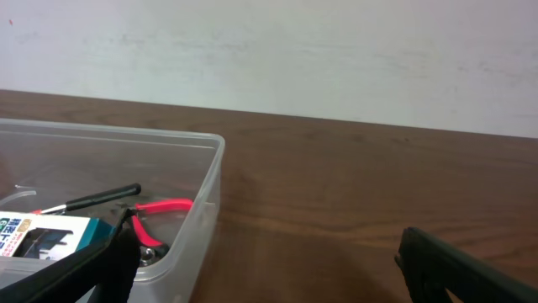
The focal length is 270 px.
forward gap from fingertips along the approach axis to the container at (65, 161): 9.5 inches
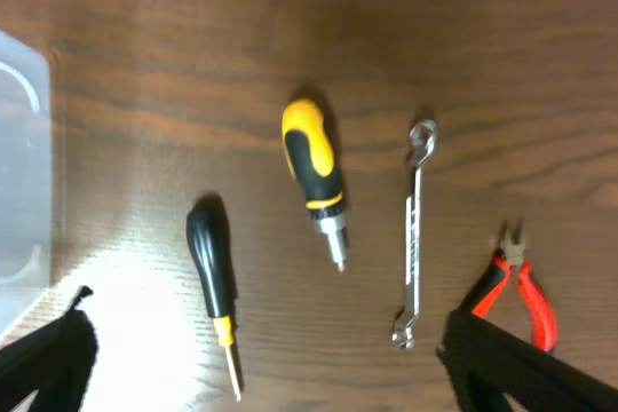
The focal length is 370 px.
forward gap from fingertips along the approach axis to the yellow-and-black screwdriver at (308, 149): 5.8 inches
